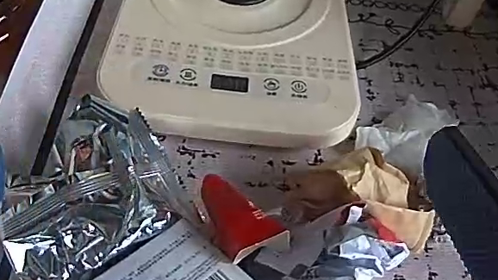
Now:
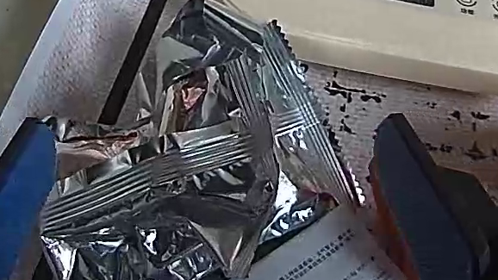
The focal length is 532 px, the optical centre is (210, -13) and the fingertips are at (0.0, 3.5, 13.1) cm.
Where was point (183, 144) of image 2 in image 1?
[81, 178]
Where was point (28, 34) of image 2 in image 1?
out of view
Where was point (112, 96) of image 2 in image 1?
[38, 159]
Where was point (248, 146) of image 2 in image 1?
[118, 178]
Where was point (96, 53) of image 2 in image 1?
[24, 133]
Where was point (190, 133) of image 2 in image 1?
[85, 173]
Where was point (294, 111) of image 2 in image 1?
[152, 164]
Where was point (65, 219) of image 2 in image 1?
[17, 228]
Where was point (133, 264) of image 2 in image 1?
[59, 256]
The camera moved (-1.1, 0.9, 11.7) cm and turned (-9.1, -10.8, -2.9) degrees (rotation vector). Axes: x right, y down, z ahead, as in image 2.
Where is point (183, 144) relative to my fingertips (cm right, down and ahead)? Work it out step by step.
In image 1: (81, 178)
Lens distortion: too large to triangulate
Depth ≈ 13.4 cm
Right of the camera = (x - centre x) × depth / focal length = (183 - 210) × 13.4 / 532 = -0.7 cm
Down from the camera = (y - centre y) × depth / focal length = (144 - (-13)) × 13.4 / 532 = 4.0 cm
From the fingertips = (right, down, depth) - fingertips = (-0.7, 4.0, 13.4) - (0.0, 3.5, 13.1) = (-0.7, 0.5, 0.3) cm
Between the fingers? yes
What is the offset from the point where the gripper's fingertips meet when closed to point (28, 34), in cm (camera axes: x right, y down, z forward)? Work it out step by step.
In image 1: out of view, so can't triangulate
Depth ≈ 23.8 cm
Right of the camera ≈ -8.5 cm
Down from the camera ≈ 2.2 cm
From the fingertips = (right, down, depth) - fingertips = (-8.5, 2.2, 23.8) - (0.0, 3.5, 13.1) = (-8.5, -1.3, 10.7) cm
Between the fingers? no
